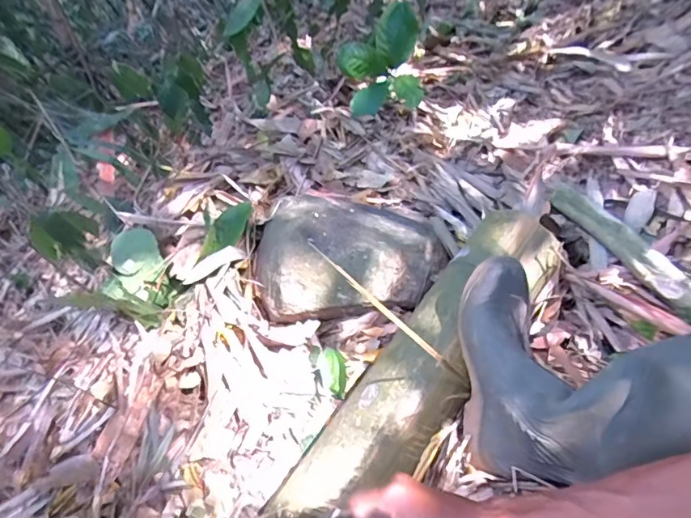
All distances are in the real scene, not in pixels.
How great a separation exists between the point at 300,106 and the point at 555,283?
0.815 meters

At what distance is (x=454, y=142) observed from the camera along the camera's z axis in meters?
1.054

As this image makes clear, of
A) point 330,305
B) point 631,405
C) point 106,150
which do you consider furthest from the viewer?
point 106,150

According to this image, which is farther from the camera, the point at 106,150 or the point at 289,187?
the point at 106,150

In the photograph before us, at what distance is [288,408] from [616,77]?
1091mm

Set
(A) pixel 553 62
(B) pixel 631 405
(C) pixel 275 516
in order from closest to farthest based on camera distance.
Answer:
(B) pixel 631 405, (C) pixel 275 516, (A) pixel 553 62

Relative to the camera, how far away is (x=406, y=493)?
0.397 m

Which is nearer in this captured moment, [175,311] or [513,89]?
[175,311]

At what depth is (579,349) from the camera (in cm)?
65.4

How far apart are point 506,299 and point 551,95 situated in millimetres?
802

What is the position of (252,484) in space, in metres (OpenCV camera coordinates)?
(-0.120, 0.292, 0.643)

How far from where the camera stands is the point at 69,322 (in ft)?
3.824

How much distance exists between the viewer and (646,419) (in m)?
0.447

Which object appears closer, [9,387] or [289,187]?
[289,187]

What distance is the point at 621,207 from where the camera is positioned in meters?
0.806

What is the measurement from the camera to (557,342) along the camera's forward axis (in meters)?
0.644

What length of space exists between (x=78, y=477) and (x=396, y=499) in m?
0.485

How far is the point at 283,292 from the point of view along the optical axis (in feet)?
2.328

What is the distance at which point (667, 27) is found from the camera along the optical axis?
1223 mm

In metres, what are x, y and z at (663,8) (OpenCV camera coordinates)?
(0.844, -0.665, 1.316)

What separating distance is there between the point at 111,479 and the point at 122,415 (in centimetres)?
8.5

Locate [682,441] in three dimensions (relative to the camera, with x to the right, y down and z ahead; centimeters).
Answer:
(29.0, 15.7, 42.6)

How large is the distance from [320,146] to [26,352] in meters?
0.824
